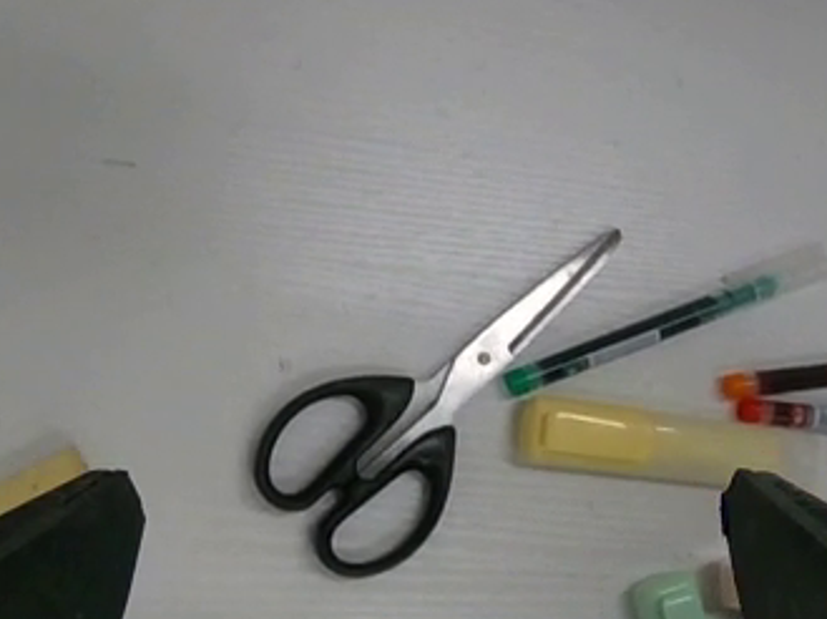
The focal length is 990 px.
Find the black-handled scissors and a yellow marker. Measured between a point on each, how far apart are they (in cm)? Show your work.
Black-handled scissors: pixel (403, 439), depth ≈ 32.9 cm
Yellow marker: pixel (566, 434), depth ≈ 33.6 cm
Difference across the image ≈ 5.5 cm
Depth difference = 33.6 − 32.9 = 0.7 cm
Distance = √(difference across the image² + depth difference²) = √(5.5² + 0.7²) = 5.5 cm
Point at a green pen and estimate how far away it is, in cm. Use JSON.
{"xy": [800, 267], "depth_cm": 38.3}
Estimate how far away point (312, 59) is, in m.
0.33
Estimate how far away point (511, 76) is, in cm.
35.1
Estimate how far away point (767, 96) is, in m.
0.38
